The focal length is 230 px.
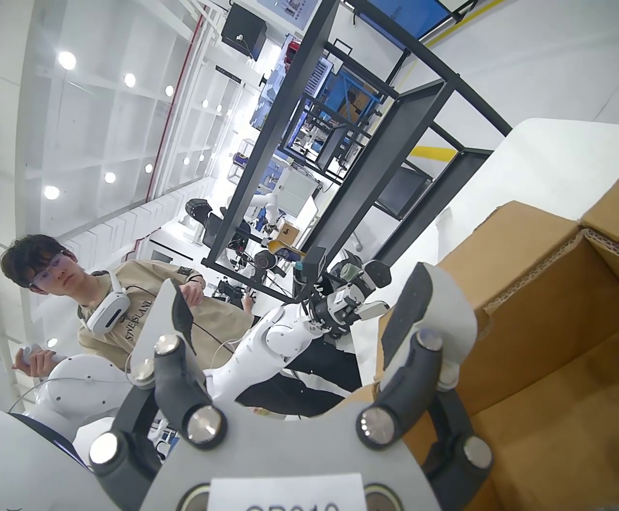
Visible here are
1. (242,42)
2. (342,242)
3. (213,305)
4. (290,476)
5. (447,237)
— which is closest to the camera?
(290,476)

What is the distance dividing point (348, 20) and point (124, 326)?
4264 mm

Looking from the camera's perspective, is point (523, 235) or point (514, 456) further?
point (514, 456)

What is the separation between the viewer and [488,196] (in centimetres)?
42.5

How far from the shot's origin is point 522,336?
202 mm

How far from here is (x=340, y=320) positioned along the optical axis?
41.6cm

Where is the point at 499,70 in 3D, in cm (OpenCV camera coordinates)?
(139.6, -132.6, 147.8)

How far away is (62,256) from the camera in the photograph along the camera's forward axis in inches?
30.71

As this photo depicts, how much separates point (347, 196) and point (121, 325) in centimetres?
93.2

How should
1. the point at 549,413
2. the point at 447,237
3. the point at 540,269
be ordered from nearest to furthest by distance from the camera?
1. the point at 540,269
2. the point at 549,413
3. the point at 447,237

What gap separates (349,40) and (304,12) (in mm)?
695

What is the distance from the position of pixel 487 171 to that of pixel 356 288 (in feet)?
1.190

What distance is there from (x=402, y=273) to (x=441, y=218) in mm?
154

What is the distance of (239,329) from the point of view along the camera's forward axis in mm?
886

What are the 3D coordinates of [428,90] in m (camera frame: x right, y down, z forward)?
(0.356, -0.470, 0.622)

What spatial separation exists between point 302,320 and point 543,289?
0.358 metres

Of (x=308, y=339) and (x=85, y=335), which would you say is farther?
(x=85, y=335)

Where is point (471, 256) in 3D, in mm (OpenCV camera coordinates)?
(163, 0, 220)

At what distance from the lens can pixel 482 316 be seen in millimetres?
191

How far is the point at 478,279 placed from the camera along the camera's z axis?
20.2 cm

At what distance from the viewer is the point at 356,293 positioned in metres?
0.432

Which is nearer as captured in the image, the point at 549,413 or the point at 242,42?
the point at 549,413

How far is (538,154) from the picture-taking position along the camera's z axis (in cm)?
36.1
